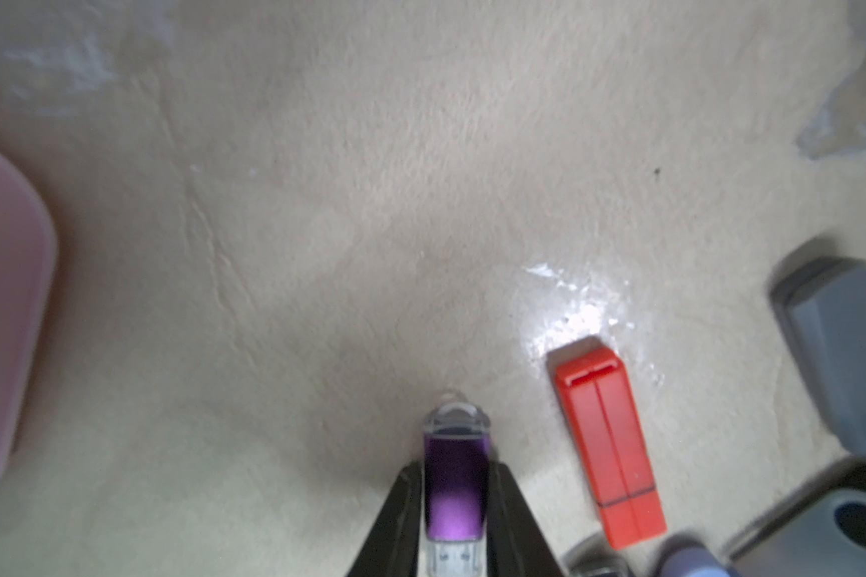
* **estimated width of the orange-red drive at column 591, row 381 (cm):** 1.6
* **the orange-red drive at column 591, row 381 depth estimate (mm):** 80
